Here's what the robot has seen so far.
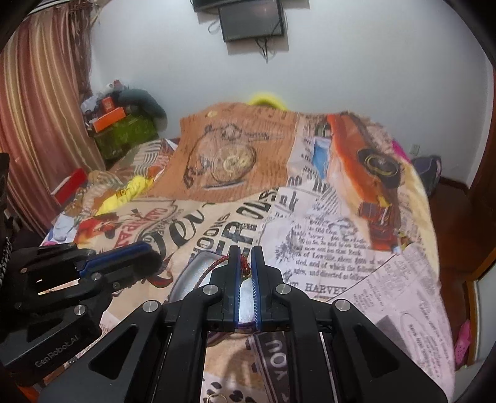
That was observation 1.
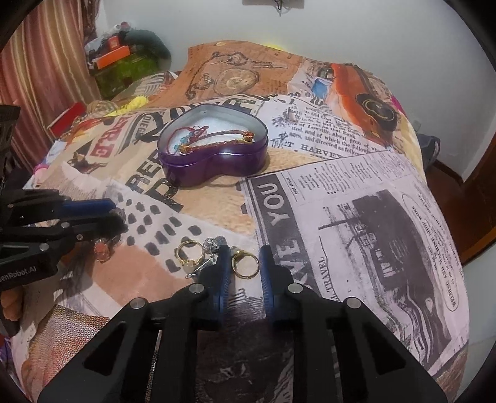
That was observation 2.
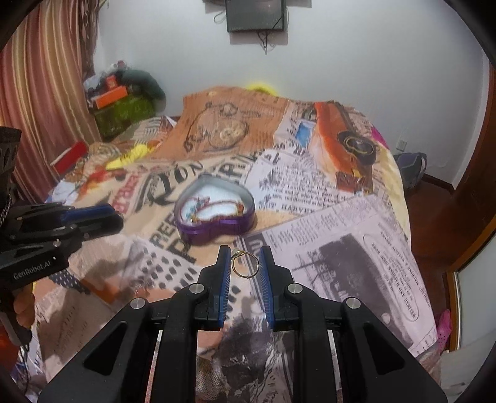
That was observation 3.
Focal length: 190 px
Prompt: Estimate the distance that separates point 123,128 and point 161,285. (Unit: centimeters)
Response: Just about 128.0 centimeters.

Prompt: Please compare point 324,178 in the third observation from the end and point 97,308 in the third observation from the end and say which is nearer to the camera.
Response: Point 97,308 in the third observation from the end.

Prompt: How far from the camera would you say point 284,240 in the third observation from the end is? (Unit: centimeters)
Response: Its depth is about 23.4 centimeters.

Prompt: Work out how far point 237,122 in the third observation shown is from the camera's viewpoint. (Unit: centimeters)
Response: Estimated at 58.3 centimeters.

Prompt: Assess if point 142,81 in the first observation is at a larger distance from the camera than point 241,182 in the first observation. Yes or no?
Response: yes

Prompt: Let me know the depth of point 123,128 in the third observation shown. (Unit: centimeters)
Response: Estimated at 104.4 centimeters.

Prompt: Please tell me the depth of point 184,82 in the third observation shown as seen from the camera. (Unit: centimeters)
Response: I'd estimate 132.5 centimeters.

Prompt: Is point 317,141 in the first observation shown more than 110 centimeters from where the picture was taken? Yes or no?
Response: no

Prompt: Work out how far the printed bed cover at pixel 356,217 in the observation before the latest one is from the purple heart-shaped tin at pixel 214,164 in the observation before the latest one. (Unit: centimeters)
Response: I'd say 12.5 centimeters.

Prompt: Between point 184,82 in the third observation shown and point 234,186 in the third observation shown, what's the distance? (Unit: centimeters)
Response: About 154.4 centimeters apart.

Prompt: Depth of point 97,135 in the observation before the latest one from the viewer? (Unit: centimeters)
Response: Point 97,135 in the observation before the latest one sits about 24.2 centimeters away.

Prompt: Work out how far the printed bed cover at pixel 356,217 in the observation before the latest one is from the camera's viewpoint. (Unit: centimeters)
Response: Its depth is about 13.4 centimeters.

